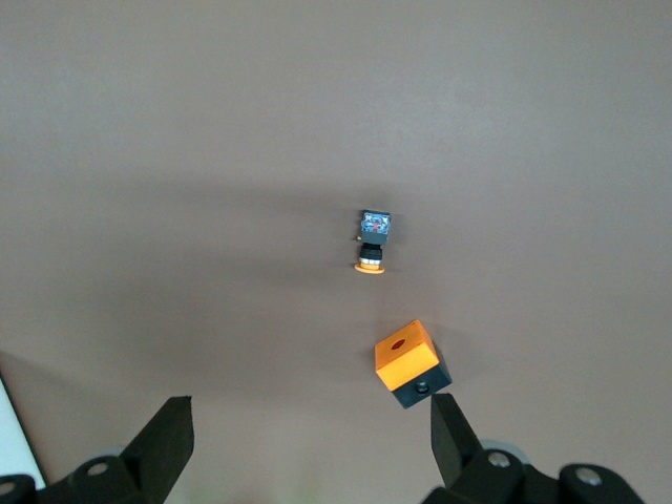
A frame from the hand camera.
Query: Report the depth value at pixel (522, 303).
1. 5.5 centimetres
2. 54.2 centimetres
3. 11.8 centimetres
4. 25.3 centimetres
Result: 2.
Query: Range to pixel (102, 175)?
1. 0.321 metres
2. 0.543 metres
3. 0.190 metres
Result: 2.
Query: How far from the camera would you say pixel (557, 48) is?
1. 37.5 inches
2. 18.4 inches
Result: 2.
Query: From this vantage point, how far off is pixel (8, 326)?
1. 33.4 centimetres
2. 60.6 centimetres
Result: 2.
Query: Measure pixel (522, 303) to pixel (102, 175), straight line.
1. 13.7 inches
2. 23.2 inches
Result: 2.
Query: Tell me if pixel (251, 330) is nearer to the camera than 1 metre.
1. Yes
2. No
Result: 1.
